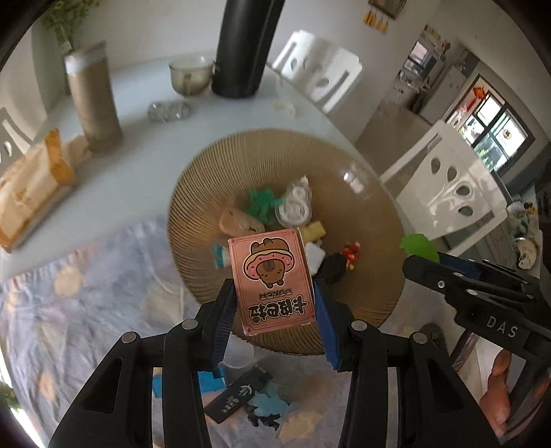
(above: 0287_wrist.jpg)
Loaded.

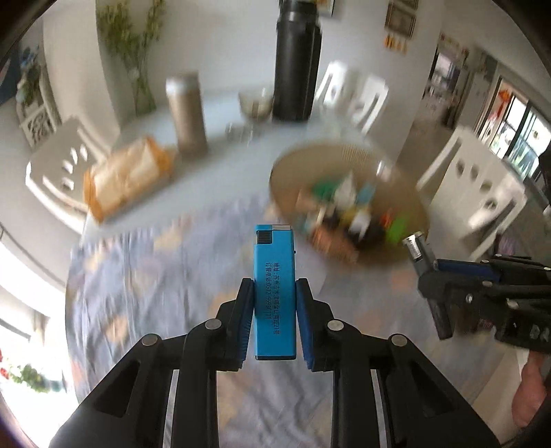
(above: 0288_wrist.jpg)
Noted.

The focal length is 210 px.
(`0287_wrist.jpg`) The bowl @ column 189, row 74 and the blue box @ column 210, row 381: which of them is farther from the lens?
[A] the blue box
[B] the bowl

B

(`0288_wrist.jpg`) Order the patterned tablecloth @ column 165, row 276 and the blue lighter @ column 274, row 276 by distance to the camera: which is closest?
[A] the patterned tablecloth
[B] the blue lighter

B

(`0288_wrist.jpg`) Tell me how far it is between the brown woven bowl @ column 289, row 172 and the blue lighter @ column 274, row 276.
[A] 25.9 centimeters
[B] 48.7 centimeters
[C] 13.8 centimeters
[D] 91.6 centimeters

A

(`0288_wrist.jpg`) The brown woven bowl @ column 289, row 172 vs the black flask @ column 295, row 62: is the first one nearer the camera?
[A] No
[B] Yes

B

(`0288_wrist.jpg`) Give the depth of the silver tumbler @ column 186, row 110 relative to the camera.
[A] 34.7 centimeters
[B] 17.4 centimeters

A

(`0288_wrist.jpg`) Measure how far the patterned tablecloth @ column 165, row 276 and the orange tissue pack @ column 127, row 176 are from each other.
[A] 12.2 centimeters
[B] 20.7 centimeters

B

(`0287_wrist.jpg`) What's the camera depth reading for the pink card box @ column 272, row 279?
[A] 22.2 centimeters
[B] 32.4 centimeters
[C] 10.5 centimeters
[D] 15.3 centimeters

C

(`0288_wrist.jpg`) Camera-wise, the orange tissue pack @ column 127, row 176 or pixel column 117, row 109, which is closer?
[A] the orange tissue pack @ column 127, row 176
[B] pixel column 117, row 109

A

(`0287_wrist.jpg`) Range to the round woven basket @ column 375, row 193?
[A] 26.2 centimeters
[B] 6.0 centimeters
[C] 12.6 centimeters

A

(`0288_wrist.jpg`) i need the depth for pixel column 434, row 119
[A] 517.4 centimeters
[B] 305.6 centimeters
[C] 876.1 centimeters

B

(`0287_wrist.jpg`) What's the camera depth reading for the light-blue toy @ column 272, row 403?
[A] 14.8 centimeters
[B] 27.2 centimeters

A

